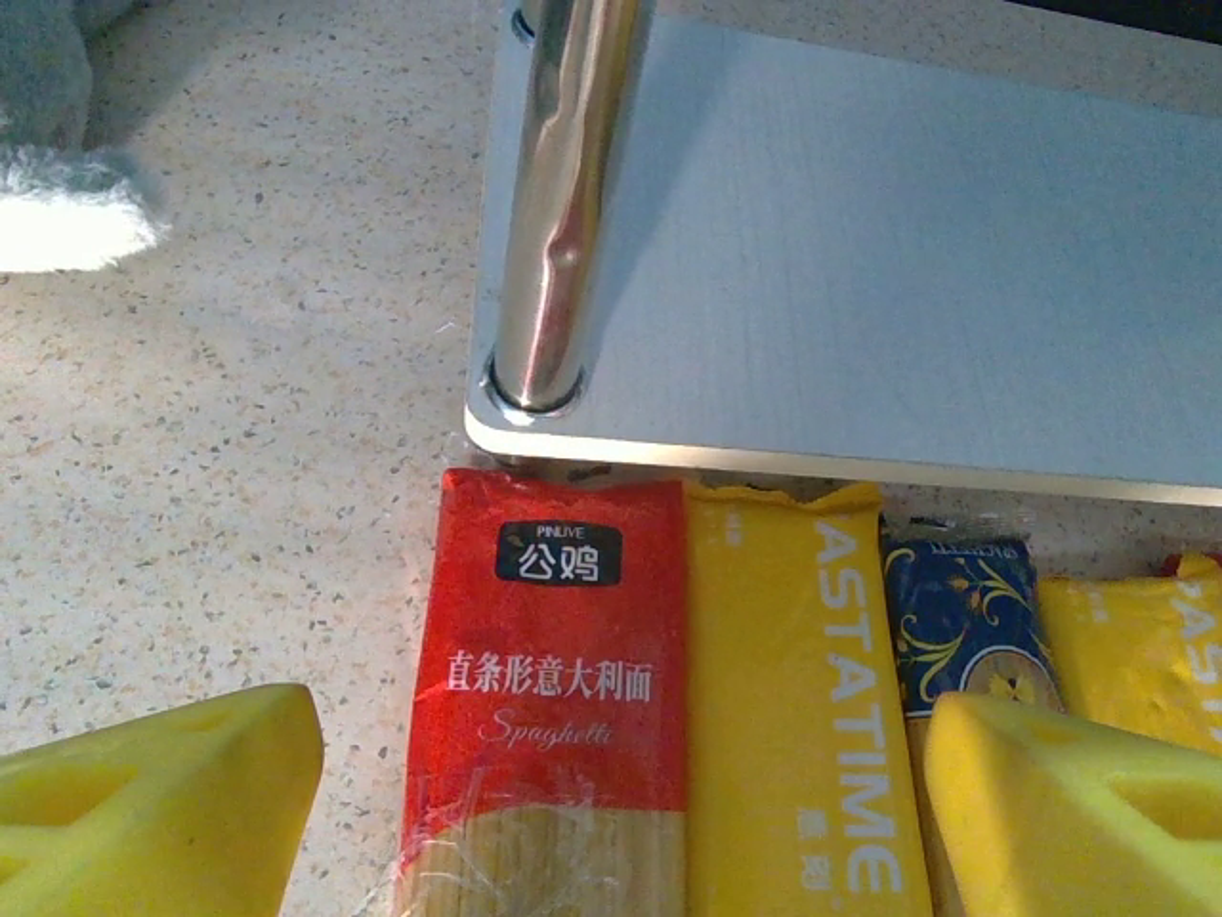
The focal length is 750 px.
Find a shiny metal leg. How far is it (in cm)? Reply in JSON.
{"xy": [583, 37], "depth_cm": 12.9}
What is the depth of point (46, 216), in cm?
22.4
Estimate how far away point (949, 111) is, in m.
0.315
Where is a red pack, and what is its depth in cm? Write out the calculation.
Position in the image: (545, 749)
Endpoints: (416, 691), (683, 701)
Size in the image = √((683 - 416)² + (701 - 691)²) = 267 px
Real size ≈ 8.1 cm
Distance = focal length · real size / size in the image = 750 · 8.1 / 267 = 22.8 cm
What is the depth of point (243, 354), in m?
0.280
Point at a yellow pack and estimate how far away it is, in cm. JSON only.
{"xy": [804, 830], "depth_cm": 21.9}
